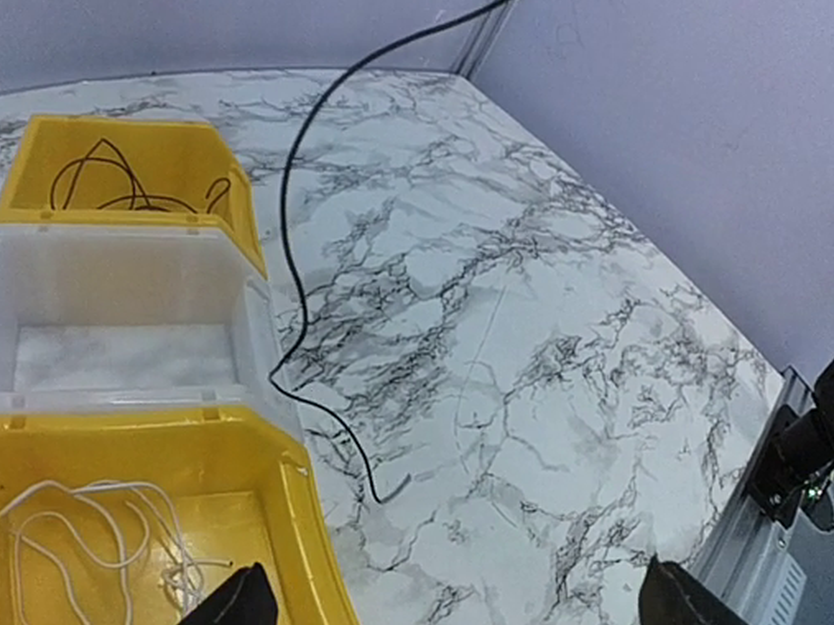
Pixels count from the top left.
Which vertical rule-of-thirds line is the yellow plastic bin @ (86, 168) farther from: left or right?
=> right
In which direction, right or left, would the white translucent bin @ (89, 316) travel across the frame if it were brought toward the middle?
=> right
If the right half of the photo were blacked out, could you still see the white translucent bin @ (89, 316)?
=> yes
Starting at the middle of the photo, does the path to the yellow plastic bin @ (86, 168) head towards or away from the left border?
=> towards
